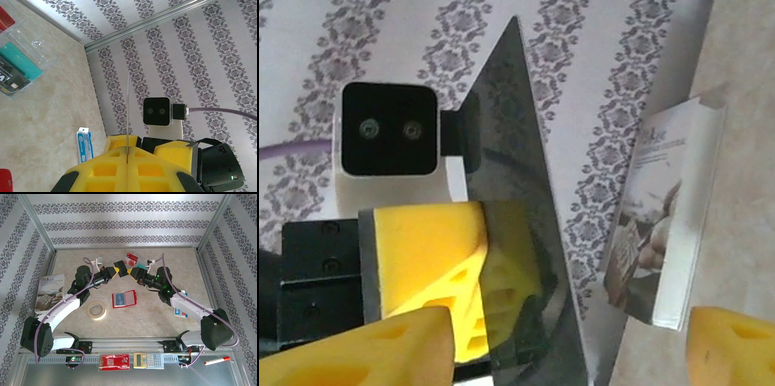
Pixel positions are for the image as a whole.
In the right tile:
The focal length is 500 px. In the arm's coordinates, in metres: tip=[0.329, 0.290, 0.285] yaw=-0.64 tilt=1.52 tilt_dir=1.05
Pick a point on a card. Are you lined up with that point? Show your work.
Card: at (526, 253)
Spot straight below the gripper: (580, 333)
Error right in the picture ≈ -0.011 m
Error up in the picture ≈ 0.027 m
Picture right, in the arm's axes = (cos(yaw), sin(yaw)) = (cos(-0.64), sin(-0.64)) = (0.802, -0.597)
Picture up, in the arm's axes = (-sin(yaw), cos(yaw)) = (0.597, 0.802)
Move = error right × picture right + error up × picture up = -0.011 × (0.802, -0.597) + 0.027 × (0.597, 0.802) = (0.007, 0.028) m
Target = tip + move = (0.329, 0.290) + (0.007, 0.028) = (0.336, 0.318) m
Length of the move = √(0.007² + 0.028²) = 0.029 m
Lined up (within 0.02 m)? 0.029 ≥ 0.02, so no
